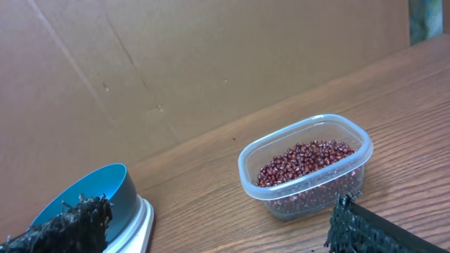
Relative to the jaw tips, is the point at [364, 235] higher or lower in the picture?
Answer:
Lower.
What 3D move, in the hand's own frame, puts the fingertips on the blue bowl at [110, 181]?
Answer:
21.7 cm left, 20.6 cm down and 27.6 cm forward.
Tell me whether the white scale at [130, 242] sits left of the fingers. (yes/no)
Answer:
Yes.
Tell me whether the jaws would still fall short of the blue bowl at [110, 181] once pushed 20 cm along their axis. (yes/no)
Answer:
Yes.
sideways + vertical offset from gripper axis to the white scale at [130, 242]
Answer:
14.2 cm left and 23.4 cm down.
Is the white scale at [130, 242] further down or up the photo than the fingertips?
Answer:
Down.
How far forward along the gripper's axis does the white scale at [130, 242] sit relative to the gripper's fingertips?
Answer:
16.7 cm.
